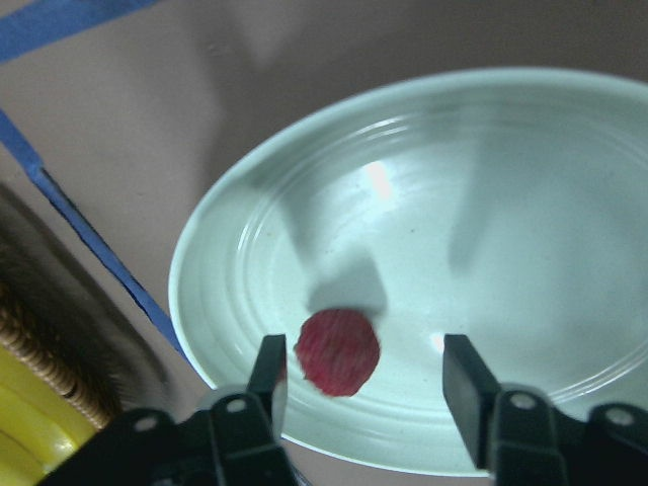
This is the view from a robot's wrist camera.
The distance from the camera to the point at (150, 296) is 19.9 cm.
The distance from the camera to the point at (207, 84) is 13.1 cm.
The distance from the camera to the point at (416, 67) is 12.1 cm.
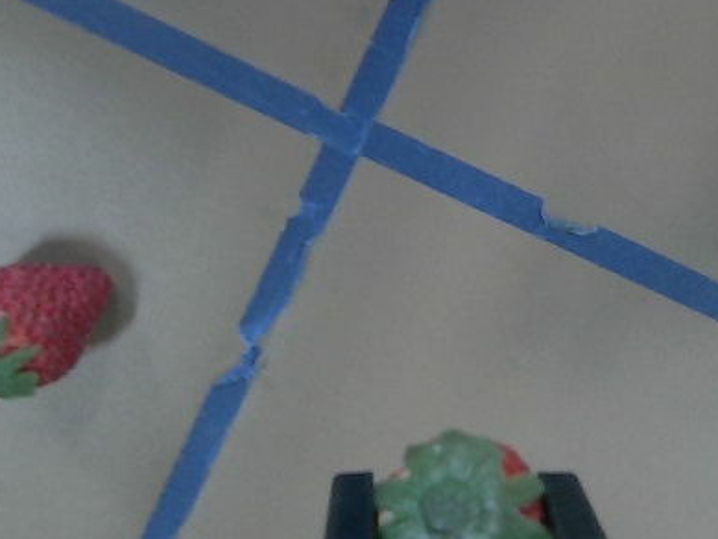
The distance from the camera to the point at (508, 2) is 20.7 cm.
The distance from the camera to the point at (447, 131) is 21.6 cm.
The distance from the camera to the point at (580, 98) is 21.4 cm.
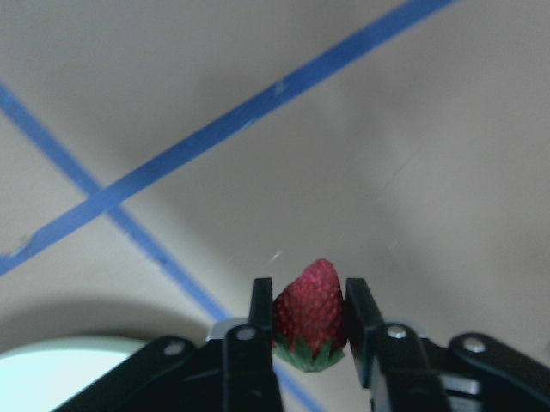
The distance from the camera to the point at (333, 161) is 18.6 cm.
The distance from the camera to the point at (448, 321) is 24.4 cm.
The distance from the camera to the point at (180, 78) is 16.3 cm.
